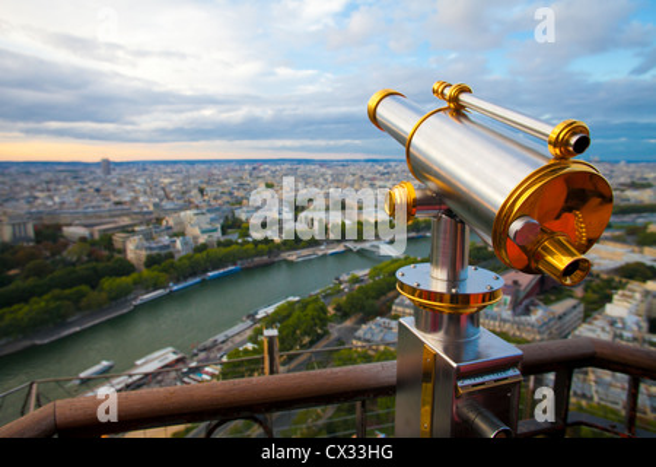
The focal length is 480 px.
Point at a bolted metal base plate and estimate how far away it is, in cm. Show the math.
Pixel: (449, 291)
Edge pixels: (397, 285), (502, 294)
Size in pixels = √((502 − 397)² + (294 − 285)²) = 105 px
Physical size ≈ 20.3 cm
Distance = focal length × physical size ÷ size in pixels = 480 × 20.3 ÷ 105 = 92.8 cm
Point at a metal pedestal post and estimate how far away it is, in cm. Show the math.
Pixel: (454, 346)
Edge pixels: (442, 215), (459, 434)
Size in pixels = √((459 − 442)² + (434 − 215)²) = 220 px
Physical size ≈ 42.0 cm
Distance = focal length × physical size ÷ size in pixels = 480 × 42.0 ÷ 220 = 91.6 cm
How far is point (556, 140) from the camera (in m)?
0.682
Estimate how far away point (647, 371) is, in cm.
137.4
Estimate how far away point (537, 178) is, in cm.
68.0
